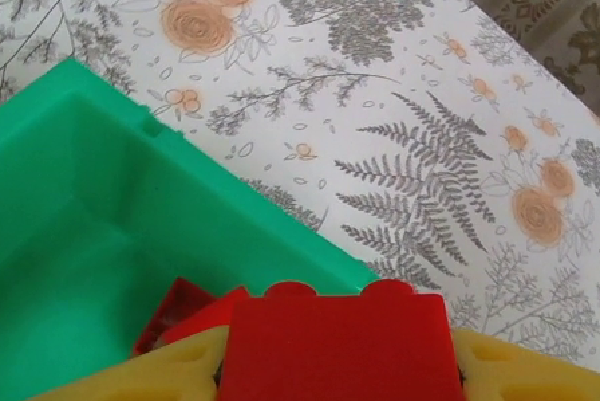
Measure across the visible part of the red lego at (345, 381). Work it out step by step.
Real span ≈ 3.2 cm
Opposite edges: (220, 381), (460, 381)
Apparent span = 460 - 220 = 240 px
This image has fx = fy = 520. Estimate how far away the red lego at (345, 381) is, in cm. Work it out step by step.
Depth = focal length × real span / apparent span = 520 × 3.2 / 240 = 6.9 cm
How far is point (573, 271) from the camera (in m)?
0.32
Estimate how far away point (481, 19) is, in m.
0.41
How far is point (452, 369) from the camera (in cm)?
7.0
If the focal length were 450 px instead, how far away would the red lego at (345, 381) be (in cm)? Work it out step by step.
Depth = focal length × real span / apparent span = 450 × 3.2 / 240 = 6.0 cm
